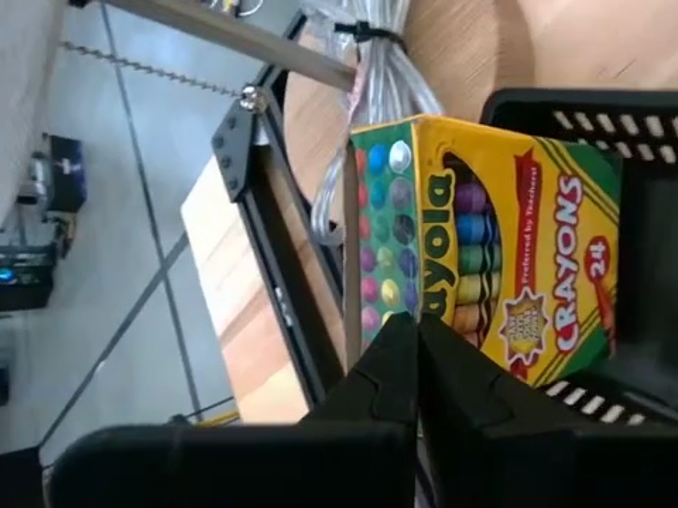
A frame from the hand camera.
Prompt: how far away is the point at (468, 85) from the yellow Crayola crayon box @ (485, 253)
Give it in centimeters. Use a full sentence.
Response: The direct distance between the yellow Crayola crayon box @ (485, 253) and the point at (468, 85) works out to 9.4 cm.

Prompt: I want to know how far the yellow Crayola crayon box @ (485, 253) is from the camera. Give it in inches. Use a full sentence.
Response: The depth of the yellow Crayola crayon box @ (485, 253) is 4.7 in.

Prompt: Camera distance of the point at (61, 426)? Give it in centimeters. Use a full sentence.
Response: Along the camera's viewing axis, the point at (61, 426) is 398.8 cm out.

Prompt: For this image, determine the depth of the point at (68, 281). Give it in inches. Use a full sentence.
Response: In this image, the depth of the point at (68, 281) is roughly 154.8 in.

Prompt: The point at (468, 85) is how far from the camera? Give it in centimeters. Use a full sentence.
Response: The z-distance from the camera to the point at (468, 85) is 18.3 cm.

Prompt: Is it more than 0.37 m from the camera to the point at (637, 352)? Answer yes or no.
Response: no

